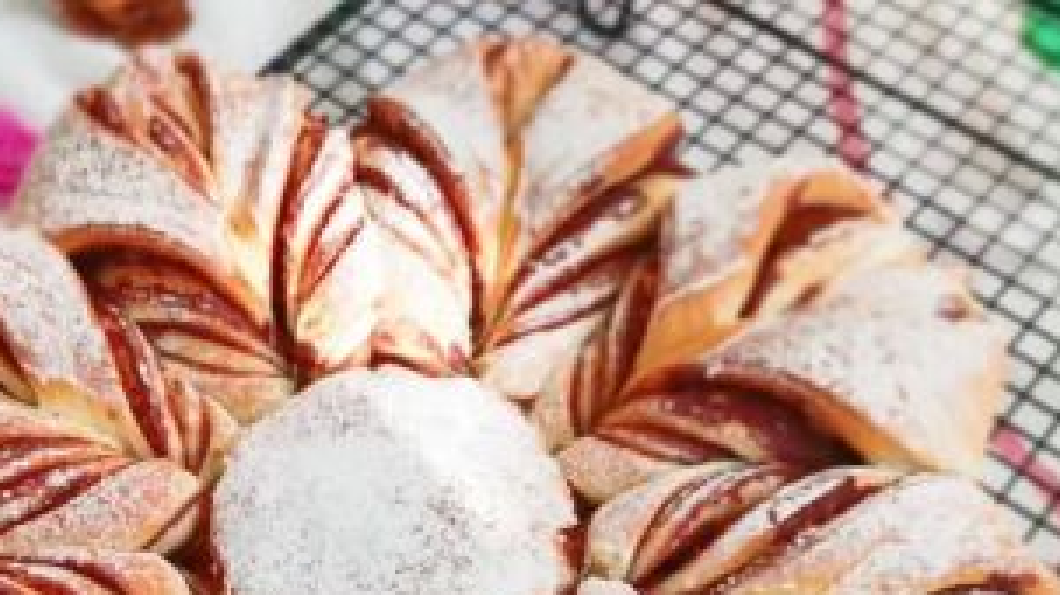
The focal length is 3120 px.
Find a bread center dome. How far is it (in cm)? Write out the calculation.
Position in the image: (390, 512)
Edges: (215, 523), (571, 505)
Apparent size = sqrt((571 - 215)**2 + (523 - 505)**2) = 356 px
Physical size ~ 6.9 cm
Distance from the camera = focal length * physical size / apparent size = 3120 * 6.9 / 356 = 60.5 cm
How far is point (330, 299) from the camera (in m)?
0.638
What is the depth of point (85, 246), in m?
0.645
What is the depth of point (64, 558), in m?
0.602
